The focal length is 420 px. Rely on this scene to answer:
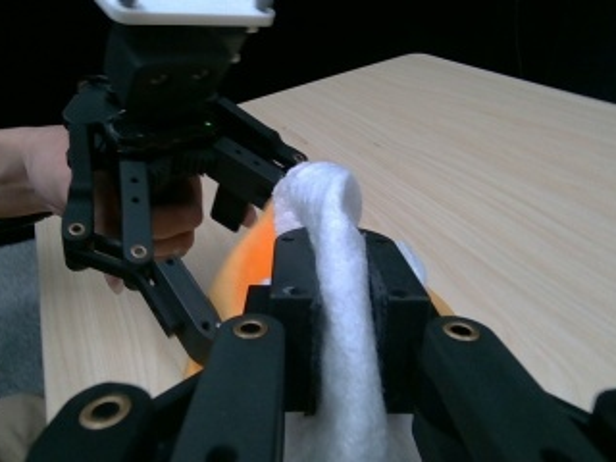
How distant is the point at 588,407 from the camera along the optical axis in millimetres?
212

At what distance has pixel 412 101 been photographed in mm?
543

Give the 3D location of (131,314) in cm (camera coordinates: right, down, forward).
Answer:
(-12.4, 5.9, 28.7)

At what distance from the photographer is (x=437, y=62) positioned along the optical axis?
65.6 centimetres

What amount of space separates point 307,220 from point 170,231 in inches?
4.77

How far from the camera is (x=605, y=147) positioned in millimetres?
410

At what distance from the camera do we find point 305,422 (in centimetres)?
7.9

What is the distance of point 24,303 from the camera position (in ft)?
4.197

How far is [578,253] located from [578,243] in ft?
0.038

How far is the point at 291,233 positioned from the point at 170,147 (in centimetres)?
10.4

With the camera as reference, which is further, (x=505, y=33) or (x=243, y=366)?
(x=505, y=33)

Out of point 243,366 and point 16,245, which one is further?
point 16,245

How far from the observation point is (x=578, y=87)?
1.484 metres

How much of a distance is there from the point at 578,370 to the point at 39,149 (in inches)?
12.67

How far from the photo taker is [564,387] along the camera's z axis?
0.725ft

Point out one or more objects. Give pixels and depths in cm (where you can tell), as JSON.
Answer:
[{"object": "wipe", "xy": [339, 289], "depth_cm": 8.5}, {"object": "toy", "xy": [241, 268]}]

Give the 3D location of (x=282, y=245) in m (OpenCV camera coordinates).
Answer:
(-0.006, 0.003, 0.093)
